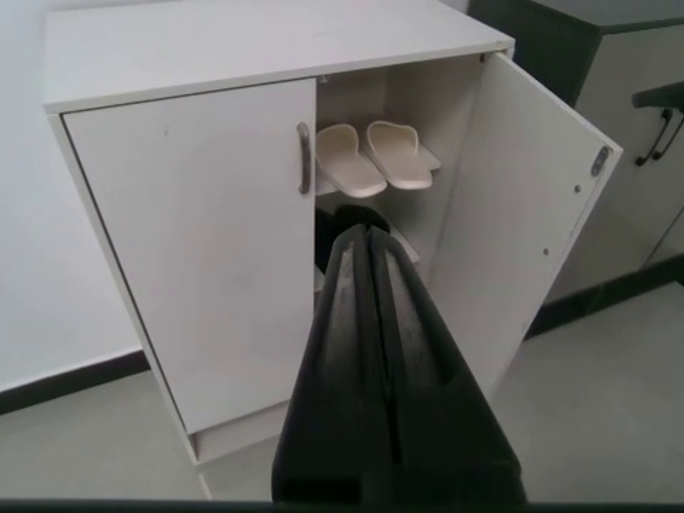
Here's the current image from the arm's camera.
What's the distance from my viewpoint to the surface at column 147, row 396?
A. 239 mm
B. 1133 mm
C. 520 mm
B
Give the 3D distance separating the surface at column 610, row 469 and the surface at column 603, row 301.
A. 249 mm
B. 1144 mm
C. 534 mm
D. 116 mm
C
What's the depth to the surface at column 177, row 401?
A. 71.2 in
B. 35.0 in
B
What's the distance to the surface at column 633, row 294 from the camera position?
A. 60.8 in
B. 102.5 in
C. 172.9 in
A
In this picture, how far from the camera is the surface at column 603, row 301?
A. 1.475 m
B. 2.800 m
A
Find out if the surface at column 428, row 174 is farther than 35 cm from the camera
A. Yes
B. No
A
